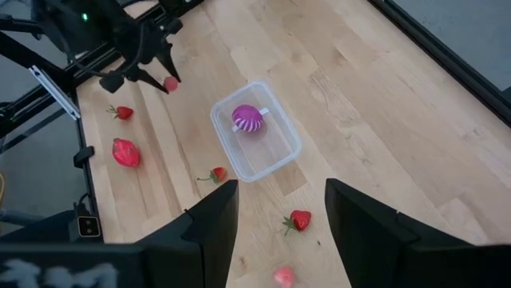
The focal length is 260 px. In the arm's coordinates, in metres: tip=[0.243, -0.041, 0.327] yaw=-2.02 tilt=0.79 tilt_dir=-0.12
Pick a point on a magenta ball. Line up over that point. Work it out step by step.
Magenta ball: pixel (247, 117)
Spot straight below the gripper: (329, 232)
Offset right in the image ≈ -0.121 m
Offset up in the image ≈ 0.199 m
Image right, in the arm's axes = (cos(yaw), sin(yaw)) = (cos(-2.02), sin(-2.02)) = (-0.434, -0.901)
Image up, in the arm's axes = (-sin(yaw), cos(yaw)) = (0.901, -0.434)
Move = offset right × image right + offset up × image up = -0.121 × (-0.434, -0.901) + 0.199 × (0.901, -0.434) = (0.232, 0.023) m
Target = tip + move = (0.243, -0.041) + (0.232, 0.023) = (0.475, -0.018) m
Length of the move = √(0.232² + 0.023²) = 0.233 m
Lined up before the move (within 0.02 m)? 0.233 ≥ 0.02, so no
